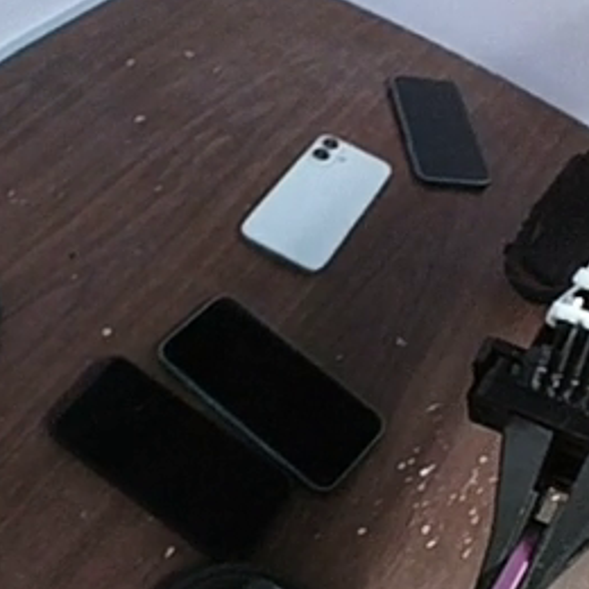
**Question:** Seen from the camera, does reaching the dark phone at [193, 474] from its right put the hand between the white phone at [309, 214] and the dark phone at [193, 474]?
**Answer:** yes

**Question:** Suppose someone at the camera is told the dark phone at [193, 474] is leftward of the white phone at [309, 214]. Were they told the truth?
**Answer:** yes

